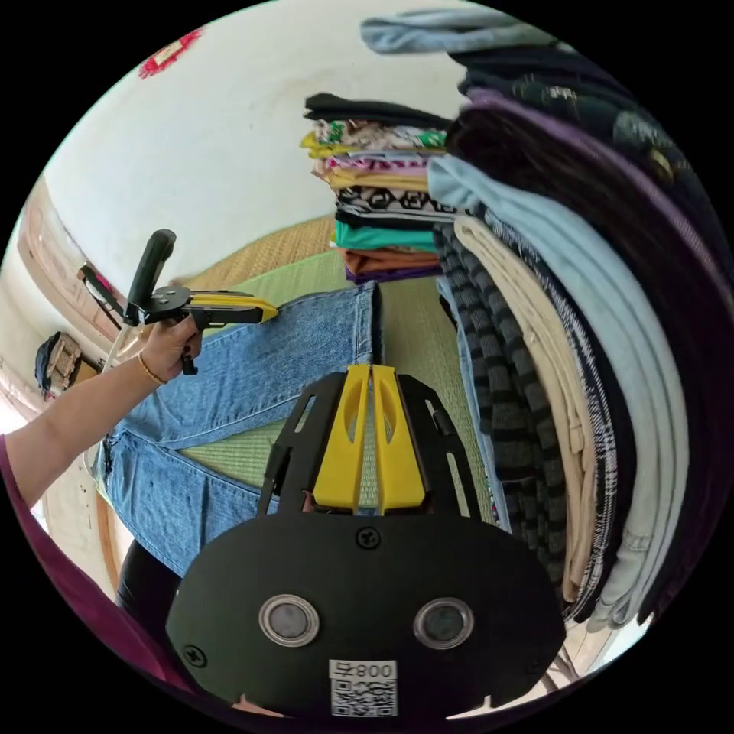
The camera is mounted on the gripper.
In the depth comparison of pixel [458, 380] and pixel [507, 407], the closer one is pixel [507, 407].
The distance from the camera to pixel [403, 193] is 10 inches.
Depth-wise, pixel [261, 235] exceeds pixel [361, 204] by 15 inches.
